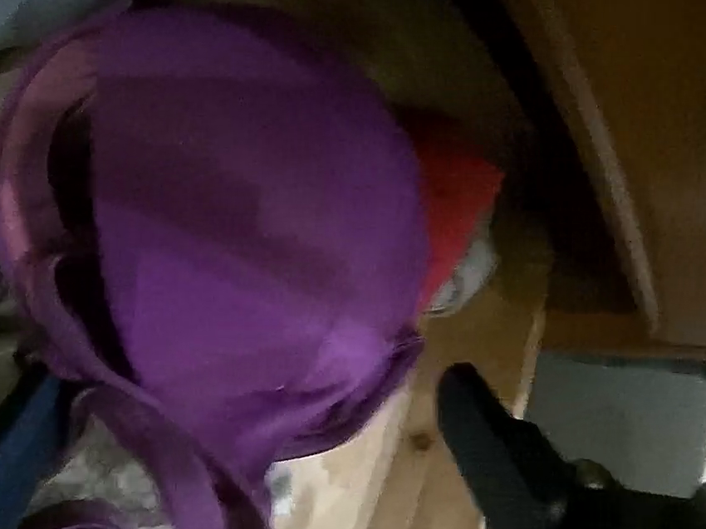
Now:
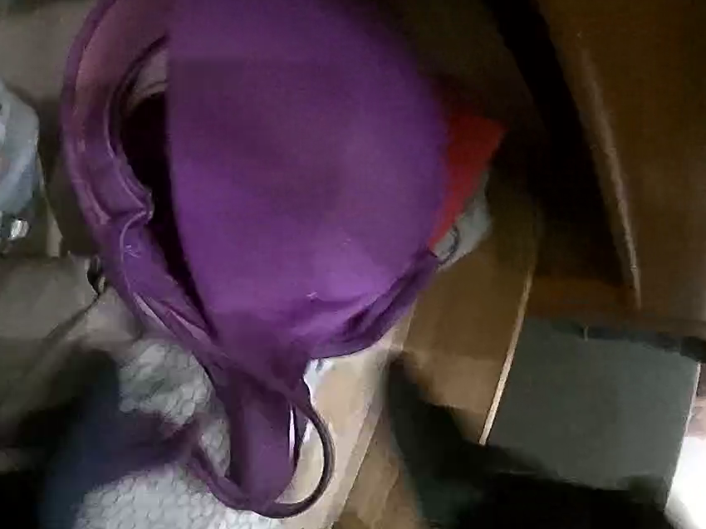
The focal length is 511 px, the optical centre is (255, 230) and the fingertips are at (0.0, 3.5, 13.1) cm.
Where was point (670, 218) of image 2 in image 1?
[685, 238]
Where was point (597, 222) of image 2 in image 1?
[606, 250]
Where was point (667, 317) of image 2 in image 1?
[686, 343]
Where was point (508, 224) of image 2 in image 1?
[515, 255]
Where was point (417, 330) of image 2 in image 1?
[423, 378]
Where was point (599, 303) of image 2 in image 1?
[613, 334]
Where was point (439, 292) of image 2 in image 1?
[443, 341]
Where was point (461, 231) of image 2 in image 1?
[463, 276]
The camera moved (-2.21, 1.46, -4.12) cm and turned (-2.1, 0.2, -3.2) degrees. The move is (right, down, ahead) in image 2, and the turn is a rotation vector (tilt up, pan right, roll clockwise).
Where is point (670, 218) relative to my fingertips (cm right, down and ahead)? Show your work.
Match in image 1: (685, 238)
Lens distortion: too large to triangulate
Depth ≈ 15.4 cm
Right of the camera ≈ 16.6 cm
Down from the camera ≈ -0.5 cm
From the fingertips = (right, down, depth) - fingertips = (16.6, -0.5, 15.4) - (0.0, 3.5, 13.1) = (16.6, -4.0, 2.3) cm
Between the fingers? no
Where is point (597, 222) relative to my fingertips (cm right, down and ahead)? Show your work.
Match in image 1: (606, 250)
Lens distortion: too large to triangulate
Depth ≈ 27.5 cm
Right of the camera ≈ 22.0 cm
Down from the camera ≈ -0.5 cm
From the fingertips = (right, down, depth) - fingertips = (22.0, -0.5, 27.5) - (0.0, 3.5, 13.1) = (22.0, -4.0, 14.4) cm
Between the fingers? no
